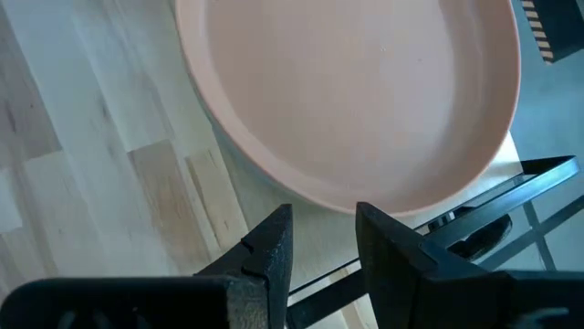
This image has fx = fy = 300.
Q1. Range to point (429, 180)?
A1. 6.4 inches.

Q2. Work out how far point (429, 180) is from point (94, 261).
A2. 10.7 inches.

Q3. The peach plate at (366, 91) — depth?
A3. 6.7 inches.

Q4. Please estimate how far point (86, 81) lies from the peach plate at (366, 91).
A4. 9.7 inches.

